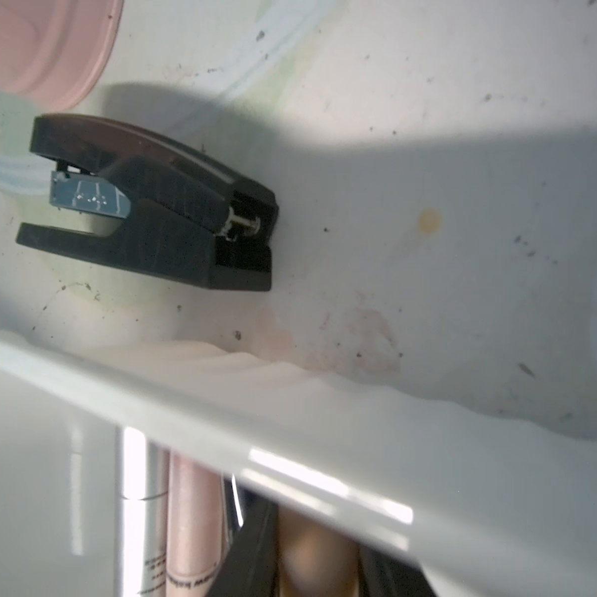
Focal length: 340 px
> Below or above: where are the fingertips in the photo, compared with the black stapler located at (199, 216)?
below
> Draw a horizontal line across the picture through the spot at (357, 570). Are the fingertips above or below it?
above
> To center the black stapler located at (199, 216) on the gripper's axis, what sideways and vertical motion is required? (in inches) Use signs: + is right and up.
-1.3, 2.6
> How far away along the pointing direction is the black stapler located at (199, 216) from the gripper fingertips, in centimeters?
3.4
